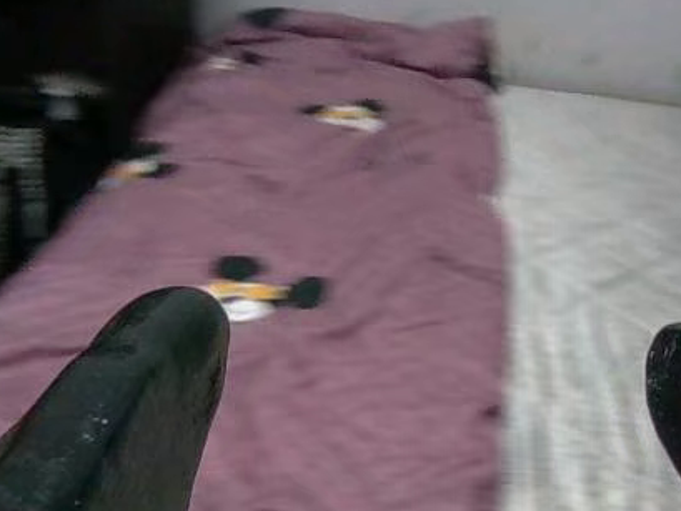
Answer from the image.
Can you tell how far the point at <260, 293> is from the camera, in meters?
It's about 0.661 m away.

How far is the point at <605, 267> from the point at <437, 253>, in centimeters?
approx 21.2 cm

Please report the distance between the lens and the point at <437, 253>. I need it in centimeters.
Estimated at 72.5 cm.

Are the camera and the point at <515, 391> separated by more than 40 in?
no

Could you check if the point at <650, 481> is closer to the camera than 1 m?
yes

